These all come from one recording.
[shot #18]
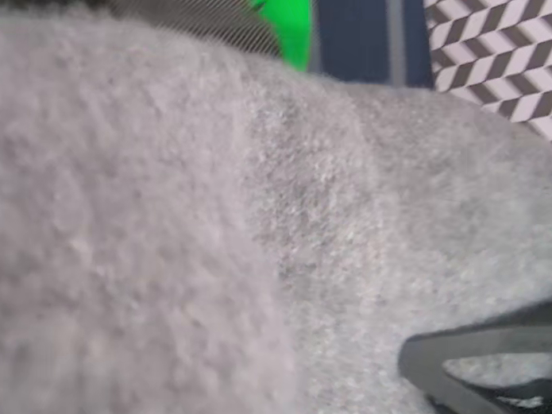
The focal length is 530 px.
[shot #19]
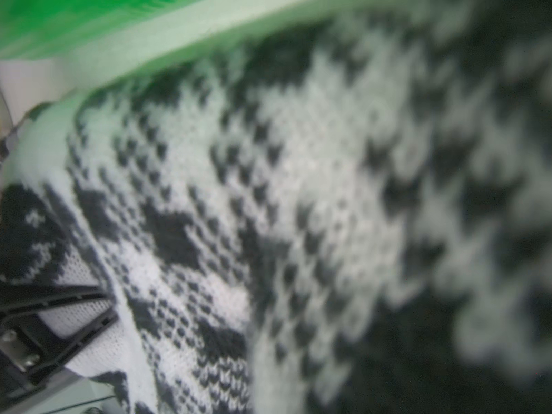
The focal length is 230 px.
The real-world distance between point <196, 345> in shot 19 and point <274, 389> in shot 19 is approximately 3.8 centimeters.
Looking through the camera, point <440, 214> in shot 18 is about 19.4 centimeters away.
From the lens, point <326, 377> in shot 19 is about 6.1 centimeters away.
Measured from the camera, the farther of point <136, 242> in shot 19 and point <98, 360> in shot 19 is point <98, 360> in shot 19.
